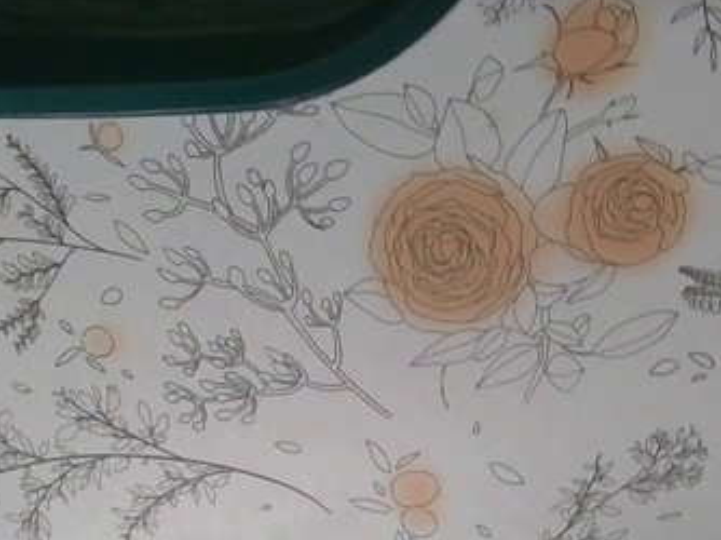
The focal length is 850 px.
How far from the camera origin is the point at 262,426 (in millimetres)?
224

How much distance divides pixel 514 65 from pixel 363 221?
50 millimetres

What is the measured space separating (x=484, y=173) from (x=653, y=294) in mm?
50

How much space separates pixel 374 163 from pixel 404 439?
7.2 cm

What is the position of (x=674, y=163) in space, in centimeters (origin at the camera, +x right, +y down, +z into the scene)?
(7.1, -2.4, 20.0)

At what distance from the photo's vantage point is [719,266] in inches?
8.02

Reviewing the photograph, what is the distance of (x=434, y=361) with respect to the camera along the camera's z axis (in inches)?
8.47

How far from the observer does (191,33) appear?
19.7 cm

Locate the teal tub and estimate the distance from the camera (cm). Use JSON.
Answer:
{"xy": [100, 52], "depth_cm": 19.1}

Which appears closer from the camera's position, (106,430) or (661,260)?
(661,260)

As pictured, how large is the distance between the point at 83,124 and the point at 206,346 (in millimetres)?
65

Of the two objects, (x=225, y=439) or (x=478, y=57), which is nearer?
(x=478, y=57)

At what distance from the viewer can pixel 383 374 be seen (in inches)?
8.56

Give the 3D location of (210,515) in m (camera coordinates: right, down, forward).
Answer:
(-0.042, 0.069, 0.231)

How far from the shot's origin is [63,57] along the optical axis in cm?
19.0

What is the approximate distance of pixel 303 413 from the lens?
0.222m

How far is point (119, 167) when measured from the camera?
0.213 meters
